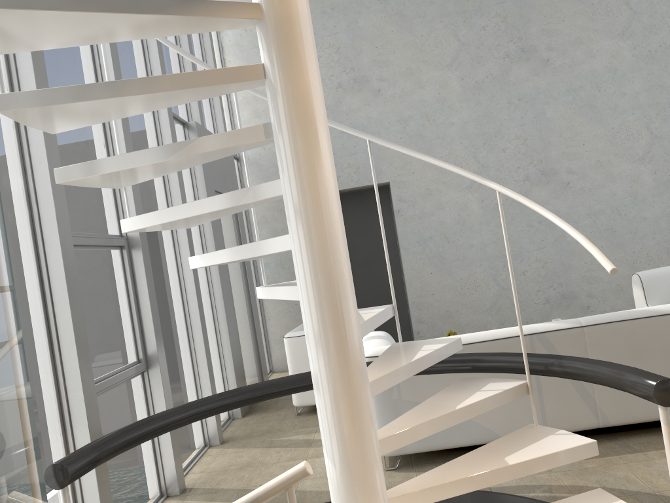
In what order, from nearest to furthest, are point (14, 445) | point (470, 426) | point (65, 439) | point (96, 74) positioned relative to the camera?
point (14, 445), point (65, 439), point (470, 426), point (96, 74)

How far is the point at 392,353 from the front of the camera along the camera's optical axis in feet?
8.95

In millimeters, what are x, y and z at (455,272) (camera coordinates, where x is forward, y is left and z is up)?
(7047, -1466, -258)

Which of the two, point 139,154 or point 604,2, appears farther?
point 604,2

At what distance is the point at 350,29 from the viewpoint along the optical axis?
7137mm

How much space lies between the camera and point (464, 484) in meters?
2.17

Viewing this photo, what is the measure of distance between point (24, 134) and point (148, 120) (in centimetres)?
176

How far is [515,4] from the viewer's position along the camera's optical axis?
6.99m

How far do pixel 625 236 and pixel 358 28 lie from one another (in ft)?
13.4

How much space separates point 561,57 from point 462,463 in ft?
19.8

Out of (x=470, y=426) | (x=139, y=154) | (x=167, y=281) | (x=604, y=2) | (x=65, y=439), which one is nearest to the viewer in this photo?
(x=139, y=154)

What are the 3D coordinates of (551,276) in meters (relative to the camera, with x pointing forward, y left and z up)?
(6.96, -2.60, -0.29)

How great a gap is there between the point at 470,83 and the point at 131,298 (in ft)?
16.7

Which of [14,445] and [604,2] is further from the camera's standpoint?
[604,2]

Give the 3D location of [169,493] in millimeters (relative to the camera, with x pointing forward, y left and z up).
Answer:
(3560, 1014, -1483)

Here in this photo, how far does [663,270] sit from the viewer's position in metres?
5.40

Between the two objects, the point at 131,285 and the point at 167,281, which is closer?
the point at 131,285

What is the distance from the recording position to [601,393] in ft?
10.8

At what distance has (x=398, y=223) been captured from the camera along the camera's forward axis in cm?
709

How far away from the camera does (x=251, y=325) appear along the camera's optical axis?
20.3ft

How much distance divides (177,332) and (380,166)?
3698mm

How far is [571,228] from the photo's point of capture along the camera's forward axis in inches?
88.2

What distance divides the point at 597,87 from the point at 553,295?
2.54 m
